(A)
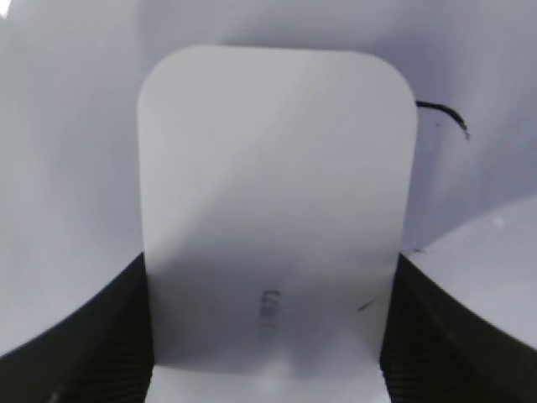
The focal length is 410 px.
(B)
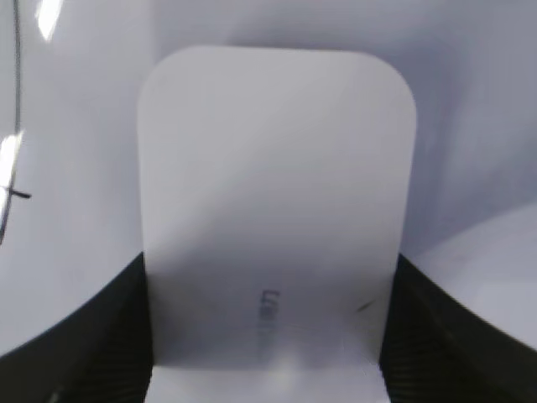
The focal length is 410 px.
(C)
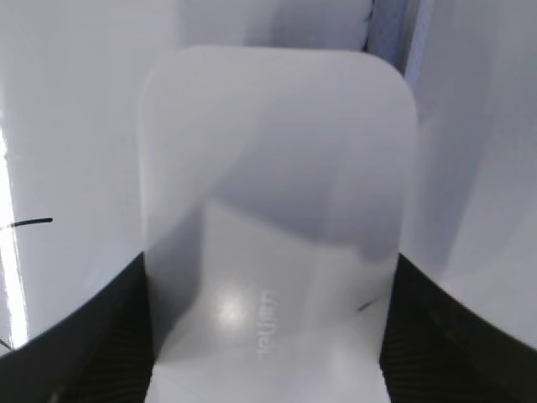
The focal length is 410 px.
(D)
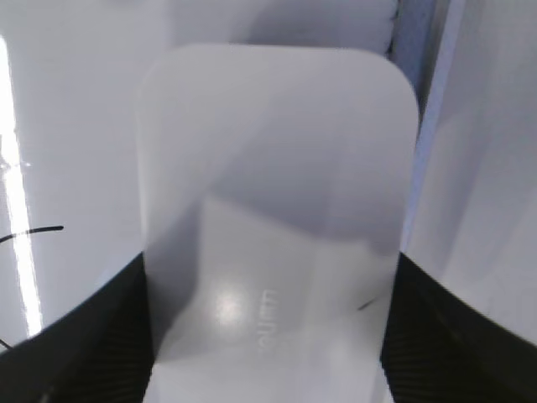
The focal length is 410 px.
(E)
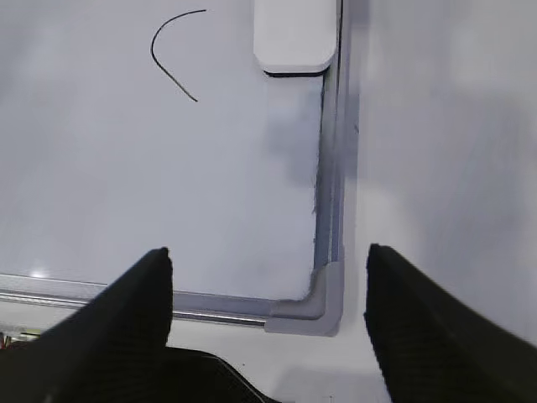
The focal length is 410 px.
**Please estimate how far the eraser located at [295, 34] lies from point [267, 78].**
40 mm

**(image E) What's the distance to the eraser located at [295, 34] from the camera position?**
301 mm

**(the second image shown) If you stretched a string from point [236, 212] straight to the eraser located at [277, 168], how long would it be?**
14 mm

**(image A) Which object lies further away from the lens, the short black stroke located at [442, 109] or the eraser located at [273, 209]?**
The short black stroke

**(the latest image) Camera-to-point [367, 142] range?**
313 mm

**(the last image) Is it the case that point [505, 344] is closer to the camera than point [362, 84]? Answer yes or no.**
Yes

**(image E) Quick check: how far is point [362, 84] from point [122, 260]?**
224 mm

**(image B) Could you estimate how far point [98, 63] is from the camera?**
119 mm

